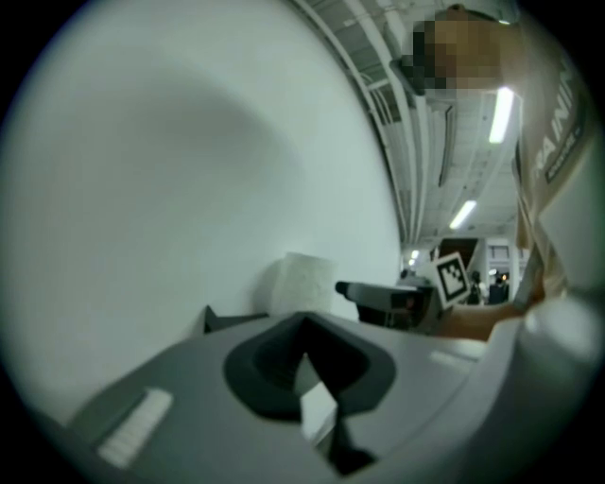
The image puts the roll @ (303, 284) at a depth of 7.2 inches.
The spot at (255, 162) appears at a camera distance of 7.6 inches.
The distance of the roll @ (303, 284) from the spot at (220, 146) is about 8.4 inches.
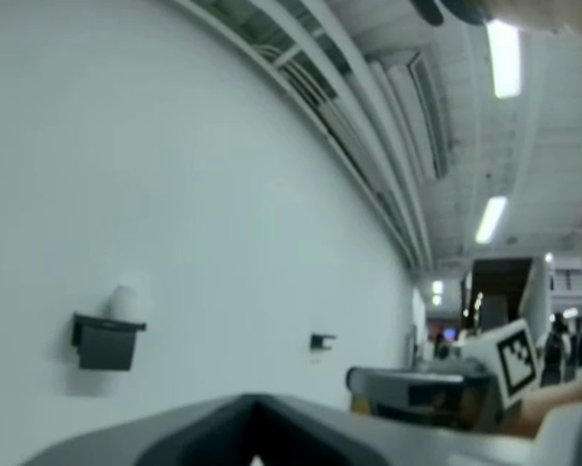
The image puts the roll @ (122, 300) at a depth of 16.2 inches.
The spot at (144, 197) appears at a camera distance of 22.9 inches.
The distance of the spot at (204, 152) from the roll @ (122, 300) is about 24.3 inches.
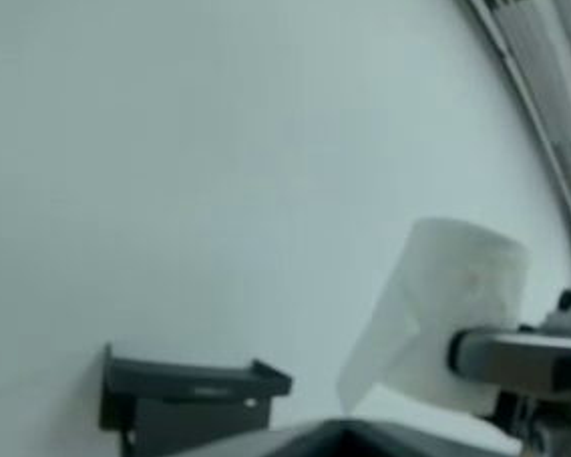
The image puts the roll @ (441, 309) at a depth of 5.2 inches.
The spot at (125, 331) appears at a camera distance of 11.7 inches.
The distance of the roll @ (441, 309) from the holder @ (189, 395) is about 8.3 inches.
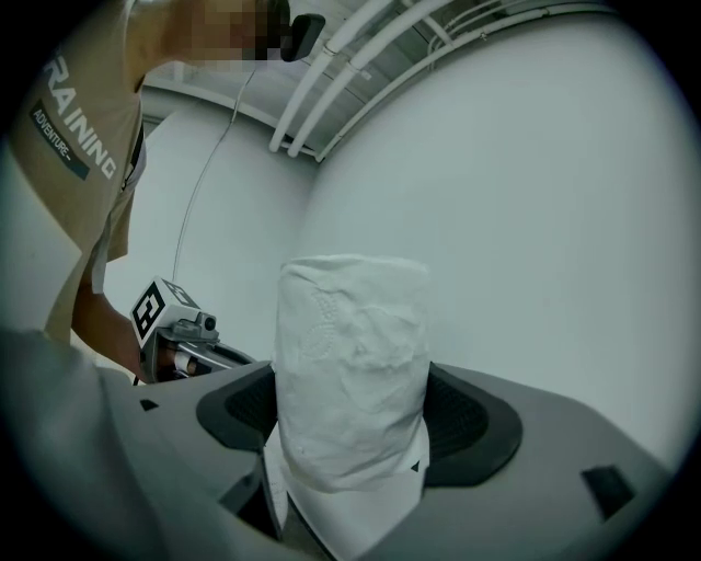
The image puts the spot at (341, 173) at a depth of 37.0 inches.
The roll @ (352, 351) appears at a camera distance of 2.7 inches.
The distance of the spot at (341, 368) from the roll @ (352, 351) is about 0.4 inches.
